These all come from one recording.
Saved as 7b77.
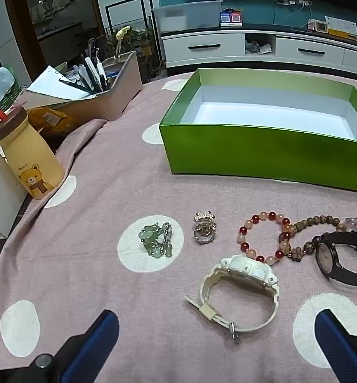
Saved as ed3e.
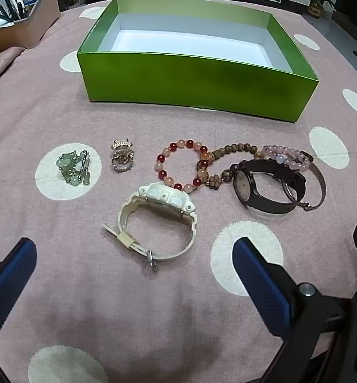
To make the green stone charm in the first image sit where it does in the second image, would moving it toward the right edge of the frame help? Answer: no
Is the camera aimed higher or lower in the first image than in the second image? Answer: higher
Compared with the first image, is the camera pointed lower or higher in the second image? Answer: lower
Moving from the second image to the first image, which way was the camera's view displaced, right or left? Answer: left
